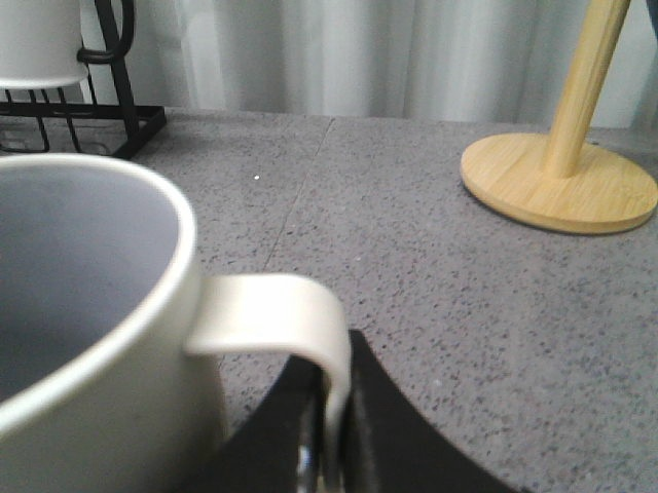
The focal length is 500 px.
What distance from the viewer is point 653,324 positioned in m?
0.24

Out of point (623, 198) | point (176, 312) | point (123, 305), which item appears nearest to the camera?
point (176, 312)

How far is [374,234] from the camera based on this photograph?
1.000 ft

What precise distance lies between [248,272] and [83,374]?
213mm

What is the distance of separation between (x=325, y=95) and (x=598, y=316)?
334 mm

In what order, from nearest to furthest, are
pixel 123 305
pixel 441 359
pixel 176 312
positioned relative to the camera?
1. pixel 176 312
2. pixel 123 305
3. pixel 441 359

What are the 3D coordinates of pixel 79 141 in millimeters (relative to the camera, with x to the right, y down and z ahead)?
(-202, -77, 419)

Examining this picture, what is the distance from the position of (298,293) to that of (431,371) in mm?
141

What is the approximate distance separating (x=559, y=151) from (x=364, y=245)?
0.15 meters

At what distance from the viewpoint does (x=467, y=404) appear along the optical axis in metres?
0.20

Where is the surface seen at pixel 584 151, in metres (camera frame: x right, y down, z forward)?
(0.189, -0.061, 0.372)

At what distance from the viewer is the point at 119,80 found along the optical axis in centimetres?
38.1

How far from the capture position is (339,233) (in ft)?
1.00

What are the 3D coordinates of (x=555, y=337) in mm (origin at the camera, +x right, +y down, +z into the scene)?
(104, 47, 231)

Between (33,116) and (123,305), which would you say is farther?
(33,116)

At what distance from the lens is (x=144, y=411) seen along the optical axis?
7.2 centimetres

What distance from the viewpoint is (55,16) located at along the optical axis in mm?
300

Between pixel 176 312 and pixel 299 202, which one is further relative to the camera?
pixel 299 202

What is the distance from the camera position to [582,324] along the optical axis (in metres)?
0.24

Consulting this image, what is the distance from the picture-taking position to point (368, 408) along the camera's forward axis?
0.08m

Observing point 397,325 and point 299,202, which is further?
point 299,202

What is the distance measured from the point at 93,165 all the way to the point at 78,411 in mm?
54

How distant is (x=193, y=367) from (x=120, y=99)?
1.168 ft
